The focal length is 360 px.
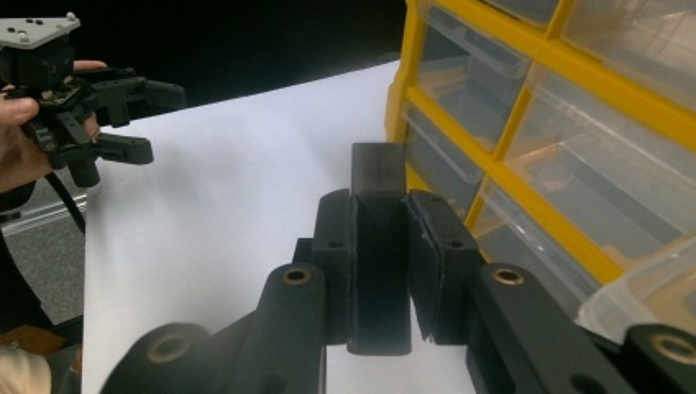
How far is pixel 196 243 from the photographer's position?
1.195ft

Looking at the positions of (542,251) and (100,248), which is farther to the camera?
(100,248)

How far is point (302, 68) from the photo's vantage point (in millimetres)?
734

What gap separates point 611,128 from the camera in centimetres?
18.5

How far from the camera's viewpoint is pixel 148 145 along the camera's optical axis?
0.996 feet

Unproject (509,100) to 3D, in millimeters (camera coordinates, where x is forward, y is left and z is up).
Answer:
(244, -111, 66)

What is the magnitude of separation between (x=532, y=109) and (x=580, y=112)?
0.035 meters

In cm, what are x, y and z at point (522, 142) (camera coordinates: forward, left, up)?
(24.9, -12.3, 3.8)

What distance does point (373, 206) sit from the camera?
3.70 inches

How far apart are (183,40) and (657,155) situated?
677 millimetres

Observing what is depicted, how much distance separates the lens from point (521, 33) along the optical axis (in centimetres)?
21.6

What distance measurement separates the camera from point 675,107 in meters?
0.161

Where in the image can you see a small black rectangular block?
(378,247)

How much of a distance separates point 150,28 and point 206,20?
3.58 inches

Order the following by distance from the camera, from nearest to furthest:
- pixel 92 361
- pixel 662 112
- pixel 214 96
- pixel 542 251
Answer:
pixel 662 112 < pixel 542 251 < pixel 92 361 < pixel 214 96

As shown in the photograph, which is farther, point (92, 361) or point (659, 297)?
point (92, 361)

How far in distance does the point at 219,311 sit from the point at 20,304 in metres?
0.373

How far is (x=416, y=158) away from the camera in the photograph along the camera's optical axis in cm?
39.3
